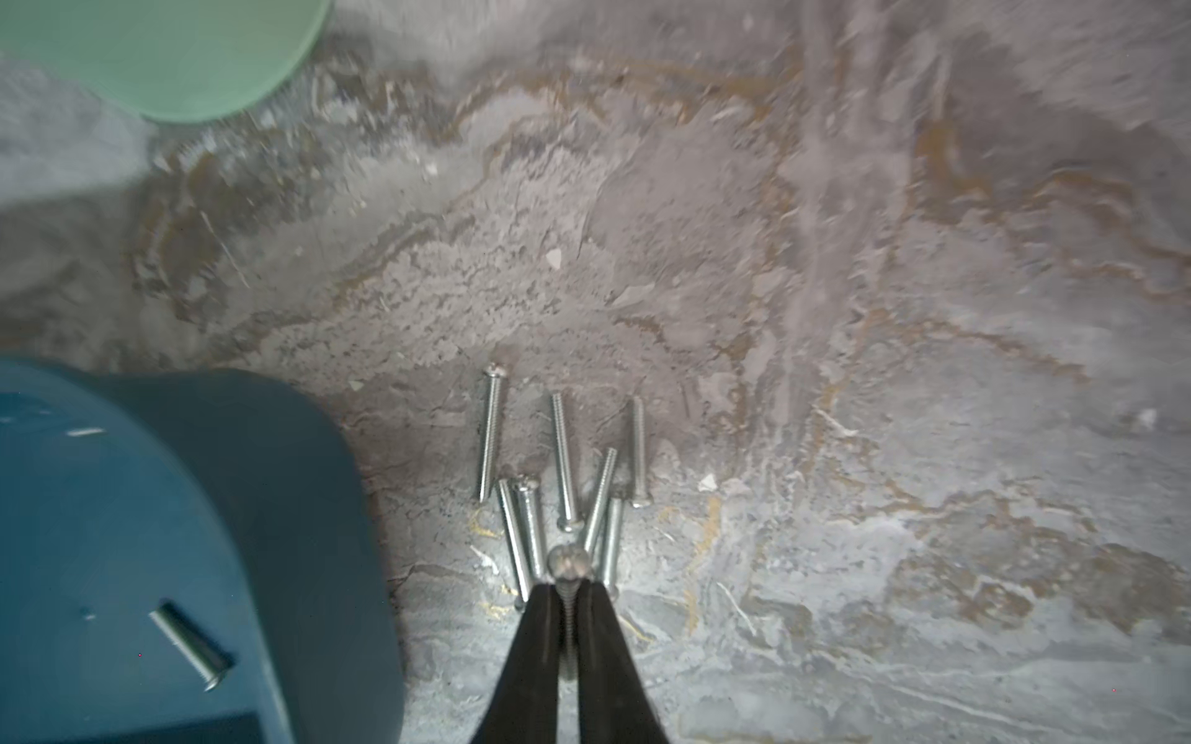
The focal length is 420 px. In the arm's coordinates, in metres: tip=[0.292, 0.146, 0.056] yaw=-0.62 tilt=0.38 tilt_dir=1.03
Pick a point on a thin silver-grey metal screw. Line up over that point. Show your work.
Thin silver-grey metal screw: at (208, 662)
Spot straight below the gripper: (579, 517)
Gap right in the picture ≈ -0.131 m
Gap up in the picture ≈ -0.052 m
Picture right, in the arm's axes = (cos(yaw), sin(yaw)) = (cos(-0.62), sin(-0.62)) = (0.814, -0.581)
Picture up, in the arm's axes = (-sin(yaw), cos(yaw)) = (0.581, 0.814)
Move = gap right × picture right + gap up × picture up = -0.131 × (0.814, -0.581) + (-0.052) × (0.581, 0.814) = (-0.137, 0.034) m
New position = tip + move = (0.292, 0.146) + (-0.137, 0.034) = (0.155, 0.180) m
Distance to move = √((-0.137)² + 0.034²) = 0.141 m
Lined up before moving (within 0.02 m)? 0.141 ≥ 0.02, so no
